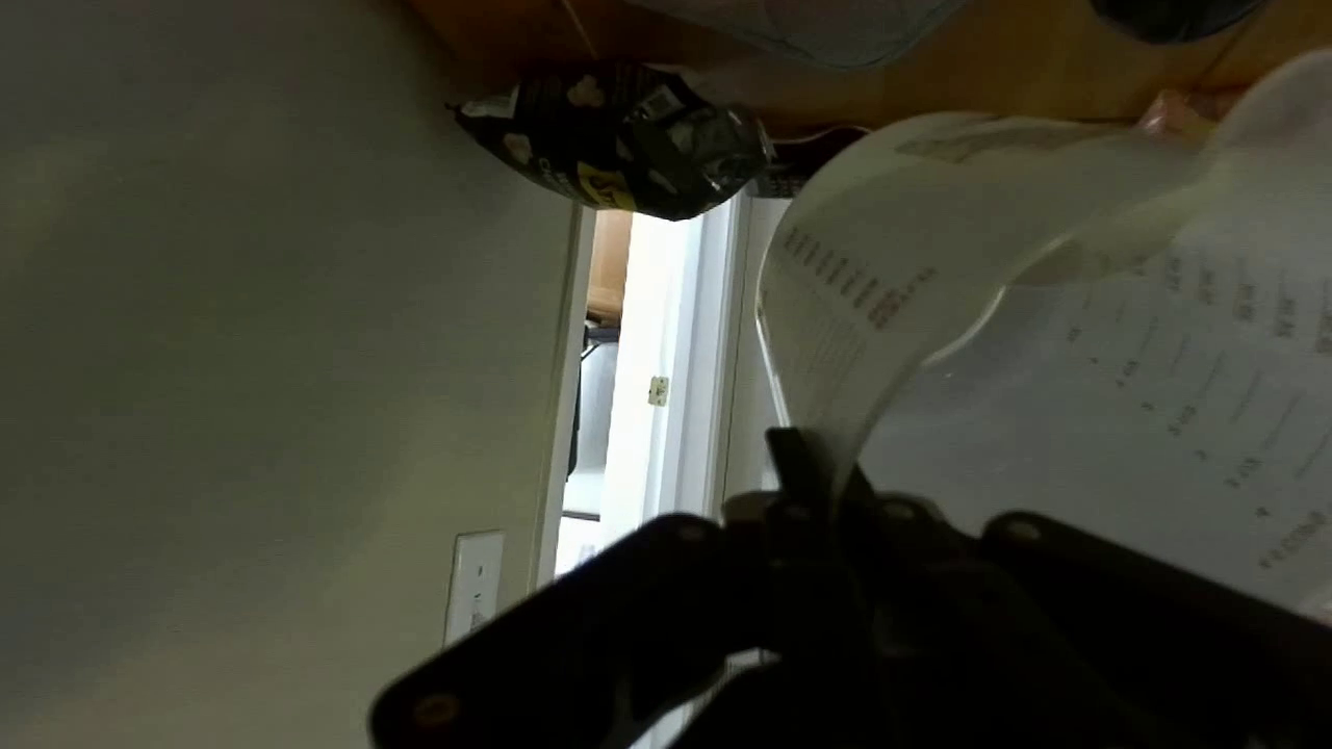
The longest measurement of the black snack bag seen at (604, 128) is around 15.9 centimetres.
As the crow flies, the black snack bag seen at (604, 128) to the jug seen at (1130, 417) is 29.5 centimetres.
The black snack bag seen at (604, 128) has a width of 8.2 centimetres.
